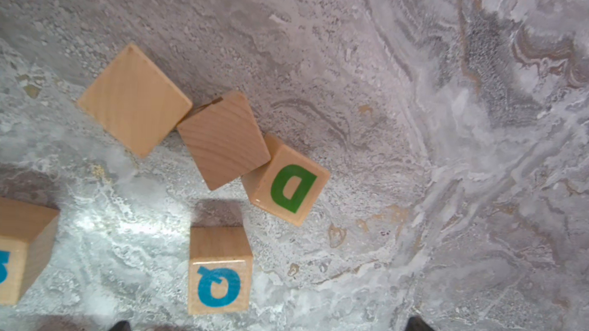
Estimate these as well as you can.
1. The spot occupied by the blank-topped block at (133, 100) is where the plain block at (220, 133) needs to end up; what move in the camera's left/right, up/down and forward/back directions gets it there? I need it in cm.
3.0 cm to the left; 1.0 cm up; 1.1 cm back
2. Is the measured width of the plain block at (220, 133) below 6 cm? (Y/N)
Y
